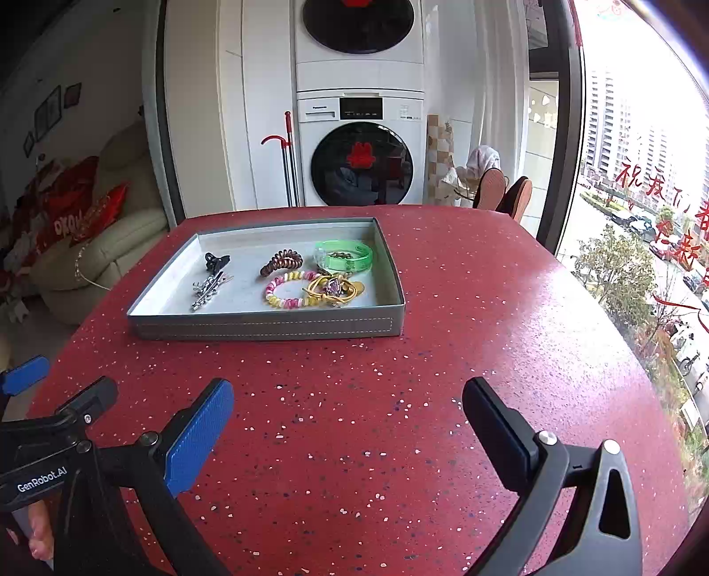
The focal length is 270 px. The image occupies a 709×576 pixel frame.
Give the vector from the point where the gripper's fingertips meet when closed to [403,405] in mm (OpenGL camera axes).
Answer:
(41, -41, -63)

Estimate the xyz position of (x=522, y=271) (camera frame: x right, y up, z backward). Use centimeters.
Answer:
(25.4, 4.6, -33.6)

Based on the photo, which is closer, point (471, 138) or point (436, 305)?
point (436, 305)

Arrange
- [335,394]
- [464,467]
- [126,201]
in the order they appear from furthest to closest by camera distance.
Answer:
[126,201], [335,394], [464,467]

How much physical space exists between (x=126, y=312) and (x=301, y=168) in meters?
1.144

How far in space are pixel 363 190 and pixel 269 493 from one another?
133.2cm

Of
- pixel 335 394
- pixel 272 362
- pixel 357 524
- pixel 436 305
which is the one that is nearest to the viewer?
pixel 357 524

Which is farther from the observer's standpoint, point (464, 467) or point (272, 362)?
point (272, 362)

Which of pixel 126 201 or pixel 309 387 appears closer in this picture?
pixel 309 387

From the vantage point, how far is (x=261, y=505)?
13.2 cm

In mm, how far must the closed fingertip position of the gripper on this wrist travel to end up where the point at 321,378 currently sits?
93

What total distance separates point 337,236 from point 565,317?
342 millimetres

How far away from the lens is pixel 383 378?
0.214m

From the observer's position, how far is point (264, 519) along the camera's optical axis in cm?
12.4

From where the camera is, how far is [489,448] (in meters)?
0.078

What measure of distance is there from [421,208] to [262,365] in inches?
18.13

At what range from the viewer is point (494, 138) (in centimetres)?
94.5

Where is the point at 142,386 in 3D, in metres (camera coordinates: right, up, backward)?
(-0.197, -0.081, -0.199)

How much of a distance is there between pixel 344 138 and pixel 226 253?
3.348 ft

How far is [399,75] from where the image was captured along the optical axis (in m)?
0.910

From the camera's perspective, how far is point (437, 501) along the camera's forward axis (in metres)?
0.131

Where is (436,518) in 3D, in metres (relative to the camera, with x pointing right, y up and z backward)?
(0.055, -0.133, -0.122)

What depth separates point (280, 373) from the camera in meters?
0.220

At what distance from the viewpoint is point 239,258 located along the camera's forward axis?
1.230ft

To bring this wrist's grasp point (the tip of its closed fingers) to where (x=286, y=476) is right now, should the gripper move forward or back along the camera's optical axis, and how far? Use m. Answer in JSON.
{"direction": "forward", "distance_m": 0.021}

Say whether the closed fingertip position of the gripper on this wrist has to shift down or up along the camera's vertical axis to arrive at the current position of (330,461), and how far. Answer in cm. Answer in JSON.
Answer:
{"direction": "down", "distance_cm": 6.9}

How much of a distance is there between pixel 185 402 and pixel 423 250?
14.02 inches
